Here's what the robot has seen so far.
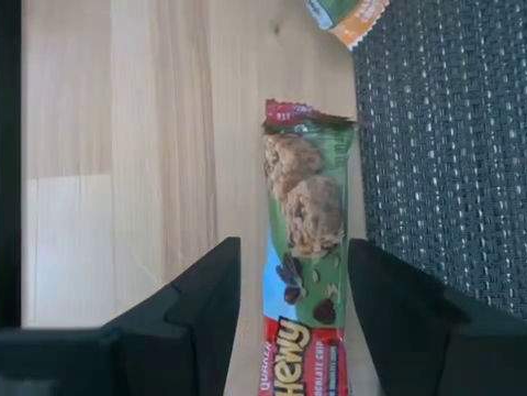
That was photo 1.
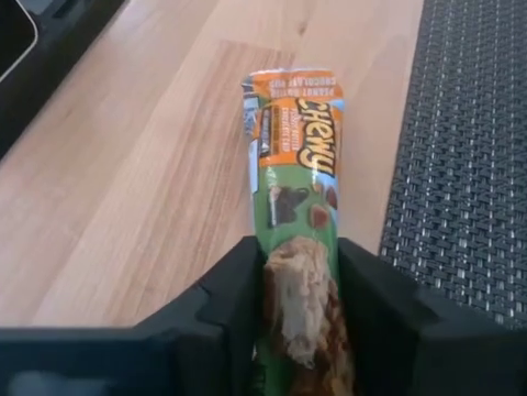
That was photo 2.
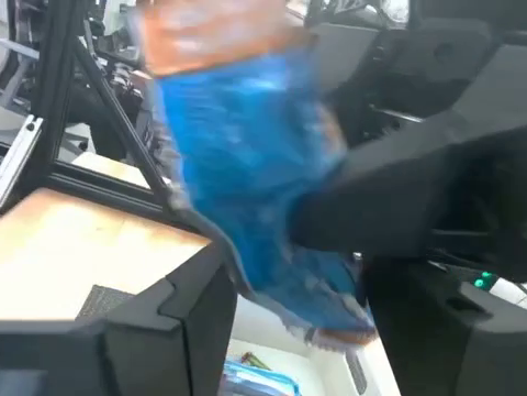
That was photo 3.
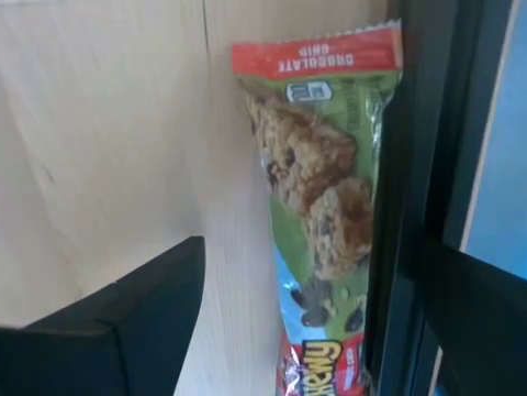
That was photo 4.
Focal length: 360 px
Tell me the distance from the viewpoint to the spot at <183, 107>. Roughly 0.098 meters.
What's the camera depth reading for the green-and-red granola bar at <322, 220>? Roughly 0.093 meters.
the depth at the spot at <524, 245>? Roughly 0.128 meters.
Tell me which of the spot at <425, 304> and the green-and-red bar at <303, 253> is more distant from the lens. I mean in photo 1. The green-and-red bar at <303, 253>.
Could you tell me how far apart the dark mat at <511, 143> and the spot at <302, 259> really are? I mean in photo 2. Roughly 0.104 meters.
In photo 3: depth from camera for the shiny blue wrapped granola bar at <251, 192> Roughly 0.071 meters.
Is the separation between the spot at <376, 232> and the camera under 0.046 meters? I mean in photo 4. No.
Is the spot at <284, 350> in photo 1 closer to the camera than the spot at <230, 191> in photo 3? No.
